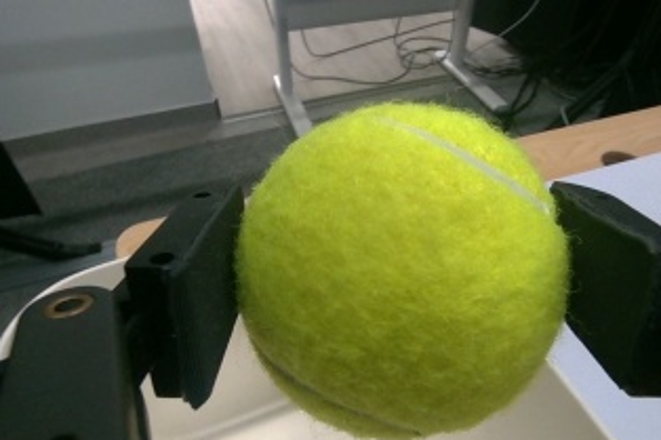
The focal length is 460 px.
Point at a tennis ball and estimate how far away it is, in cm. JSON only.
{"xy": [403, 270], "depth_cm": 6.2}
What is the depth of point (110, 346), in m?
0.063
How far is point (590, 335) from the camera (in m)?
0.091
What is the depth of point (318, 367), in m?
0.070
